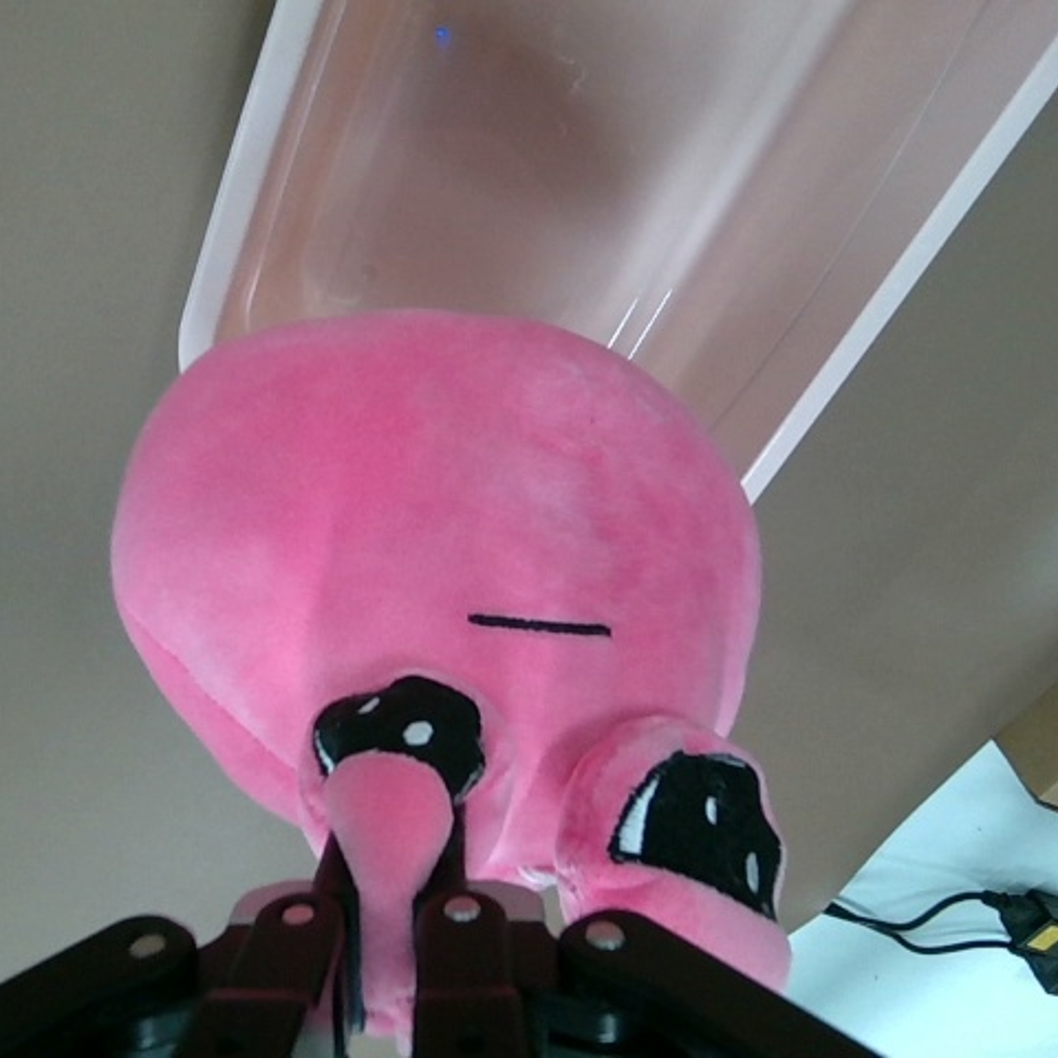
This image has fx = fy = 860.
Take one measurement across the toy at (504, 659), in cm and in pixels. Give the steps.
Real span: about 14.8 cm
Edges: (174, 706), (752, 625)
Apparent span = sqrt((752 - 174)^2 + (706 - 625)^2) = 584 px
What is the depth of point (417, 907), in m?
0.13
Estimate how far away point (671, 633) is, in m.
0.20
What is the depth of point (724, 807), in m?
0.16
